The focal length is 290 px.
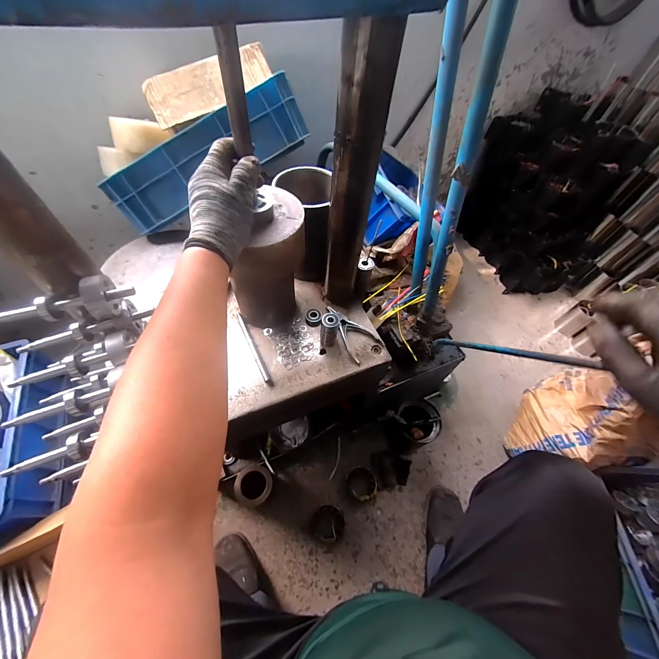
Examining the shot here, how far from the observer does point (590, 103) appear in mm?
1096

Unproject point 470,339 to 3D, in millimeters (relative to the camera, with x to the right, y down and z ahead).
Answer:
(579, 43, 1178)

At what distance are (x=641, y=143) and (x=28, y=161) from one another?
1815mm

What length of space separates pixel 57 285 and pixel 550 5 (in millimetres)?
1536

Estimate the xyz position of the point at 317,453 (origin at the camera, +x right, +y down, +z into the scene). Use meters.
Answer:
(-0.034, 0.361, 0.837)

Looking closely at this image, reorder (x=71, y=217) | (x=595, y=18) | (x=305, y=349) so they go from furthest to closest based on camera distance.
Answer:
(x=595, y=18) > (x=71, y=217) > (x=305, y=349)

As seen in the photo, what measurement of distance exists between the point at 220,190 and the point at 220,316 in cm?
13.7

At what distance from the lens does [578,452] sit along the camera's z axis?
28.30 inches

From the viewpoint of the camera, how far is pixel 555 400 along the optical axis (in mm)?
831

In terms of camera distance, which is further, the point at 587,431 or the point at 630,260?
the point at 630,260

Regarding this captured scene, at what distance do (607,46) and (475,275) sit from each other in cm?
98.2

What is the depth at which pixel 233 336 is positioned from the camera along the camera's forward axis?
0.54 meters

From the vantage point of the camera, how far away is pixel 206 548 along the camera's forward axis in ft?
0.68

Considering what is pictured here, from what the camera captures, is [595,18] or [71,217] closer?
[71,217]

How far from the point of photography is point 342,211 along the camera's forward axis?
0.44 meters

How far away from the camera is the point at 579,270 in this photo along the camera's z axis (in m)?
1.27

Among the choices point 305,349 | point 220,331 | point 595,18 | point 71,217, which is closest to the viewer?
point 220,331

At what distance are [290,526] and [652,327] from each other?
2.720ft

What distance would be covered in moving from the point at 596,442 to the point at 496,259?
33.83 inches

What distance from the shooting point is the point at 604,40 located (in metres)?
1.08

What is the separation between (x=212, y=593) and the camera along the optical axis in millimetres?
194

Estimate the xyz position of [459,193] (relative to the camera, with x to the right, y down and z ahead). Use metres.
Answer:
(0.202, -0.212, 0.447)

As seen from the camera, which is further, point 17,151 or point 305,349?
point 17,151
